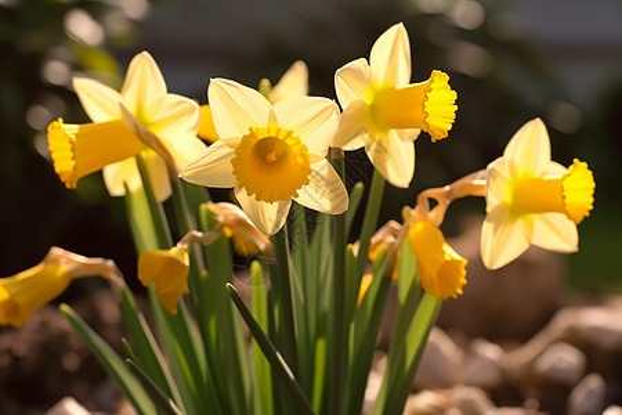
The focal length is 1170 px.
**Question:** Depth-wise, the flower facing viewer at pixel (391, 107) or the gray rock at pixel (560, 364): which comes first?
**Answer:** flower facing viewer

**Question:** Checking: how far is the yellow daffodil at pixel (271, 154) from my camera right now? (Unit: centimetres)
**Answer:** 49.9

**Question:** Now find how far the point at (397, 57) is from the flower facing viewer at pixel (391, 107). (Unit: centimetres)
**Answer:** 3.0

**Question:** How far is it from the gray rock at pixel (560, 364) over to the pale yellow petal at pixel (143, 86)? (Unit: centimetres)
**Answer:** 45.6

**Question:** How far apart, point to point, are the yellow daffodil at pixel (271, 154) and the green stem at pixel (285, 299)? (Unit: centimetres)
**Answer:** 7.7

**Question:** From where this photo was taken, how far away is the green stem at pixel (285, 299)? (Unit: centimetres)
**Answer:** 54.0

**Question:** depth from camera for the pale yellow petal at pixel (143, 86)
(Unit: centimetres)
**Answer:** 57.1

**Question:** how far the point at (96, 154) from the point at (325, 234)
(Unit: centimetres)
**Answer:** 13.8

